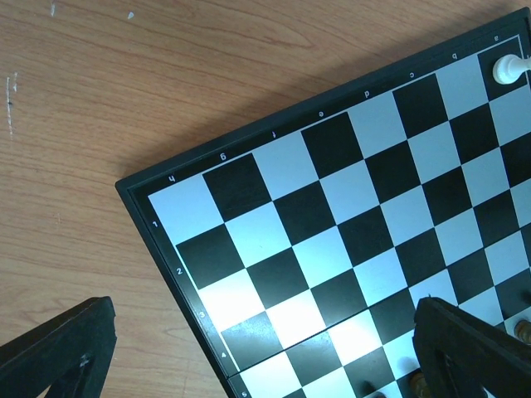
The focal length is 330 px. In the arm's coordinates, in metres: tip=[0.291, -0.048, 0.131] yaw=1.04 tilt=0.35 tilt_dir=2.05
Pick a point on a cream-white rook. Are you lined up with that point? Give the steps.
Cream-white rook: pixel (509, 66)
Where the gripper would land: (232, 235)
Gap right in the picture ≈ 0.174 m
Gap up in the picture ≈ 0.101 m
Picture right, in the arm's axes = (cos(yaw), sin(yaw)) = (cos(1.04), sin(1.04)) = (0.506, 0.862)
Picture up, in the arm's axes = (-sin(yaw), cos(yaw)) = (-0.862, 0.506)
Move = gap right × picture right + gap up × picture up = 0.174 × (0.506, 0.862) + 0.101 × (-0.862, 0.506) = (0.001, 0.201) m
New position = tip + move = (0.291, -0.048) + (0.001, 0.201) = (0.292, 0.153) m
Distance to move = √(0.001² + 0.201²) = 0.201 m
Lined up (within 0.02 m)? 0.201 ≥ 0.02, so no
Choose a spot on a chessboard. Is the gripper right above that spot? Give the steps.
Chessboard: pixel (299, 234)
Where the gripper would land: (232, 235)
Gap right in the picture ≈ 0.042 m
Gap up in the picture ≈ -0.002 m
Picture right, in the arm's axes = (cos(yaw), sin(yaw)) = (cos(1.04), sin(1.04)) = (0.506, 0.862)
Picture up, in the arm's axes = (-sin(yaw), cos(yaw)) = (-0.862, 0.506)
Move = gap right × picture right + gap up × picture up = 0.042 × (0.506, 0.862) + (-0.002) × (-0.862, 0.506) = (0.023, 0.035) m
New position = tip + move = (0.291, -0.048) + (0.023, 0.035) = (0.314, -0.013) m
Distance to move = √(0.023² + 0.035²) = 0.042 m
Lined up (within 0.02 m)? 0.042 ≥ 0.02, so no
